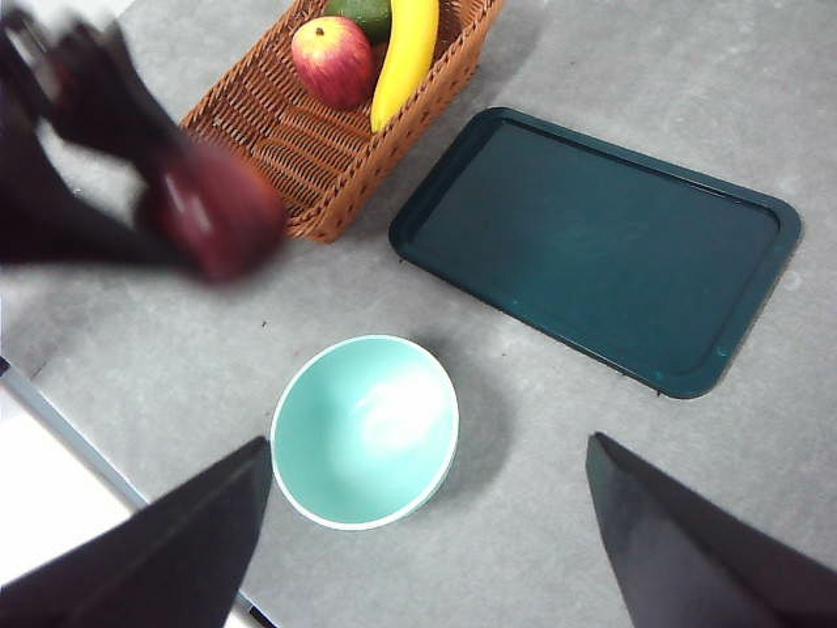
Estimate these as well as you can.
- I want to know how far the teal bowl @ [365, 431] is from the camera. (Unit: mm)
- 412 mm
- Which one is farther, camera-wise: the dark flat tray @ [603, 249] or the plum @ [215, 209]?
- the dark flat tray
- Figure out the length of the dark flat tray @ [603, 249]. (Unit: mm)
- 269 mm
